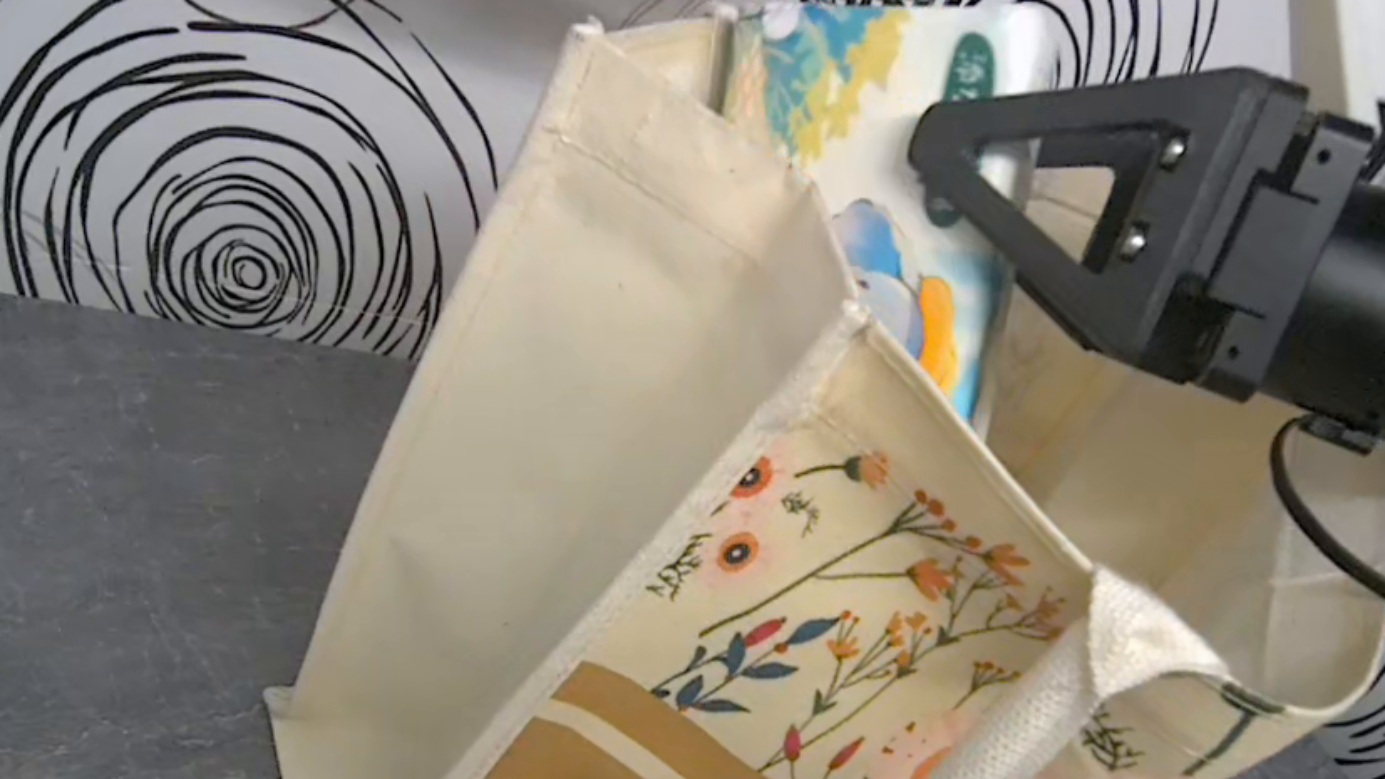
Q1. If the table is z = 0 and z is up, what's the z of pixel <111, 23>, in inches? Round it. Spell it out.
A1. five inches

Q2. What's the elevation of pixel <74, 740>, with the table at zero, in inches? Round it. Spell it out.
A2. zero inches

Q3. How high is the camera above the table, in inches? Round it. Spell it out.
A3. fifteen inches

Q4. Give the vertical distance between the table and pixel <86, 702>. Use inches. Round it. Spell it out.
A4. zero inches

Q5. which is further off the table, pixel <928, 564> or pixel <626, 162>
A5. pixel <626, 162>

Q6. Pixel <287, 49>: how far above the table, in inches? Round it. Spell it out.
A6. six inches

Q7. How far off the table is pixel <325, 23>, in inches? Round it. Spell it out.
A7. six inches

